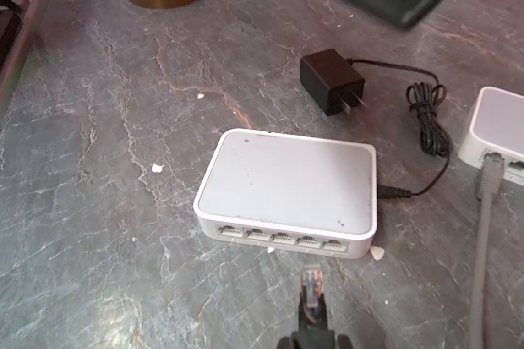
**Question:** Depth comparison between the plug at 332,82 and the port at 256,235: which is farther? Return JSON.
**Answer:** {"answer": "plug"}

**Question:** distance from the port at 256,235 to the plug at 332,82? Report lengths in mm. Return JSON.
**Answer:** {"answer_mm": 130}

**Question:** Does the width of the plug at 332,82 exceed 30mm? Return JSON.
**Answer:** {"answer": true}

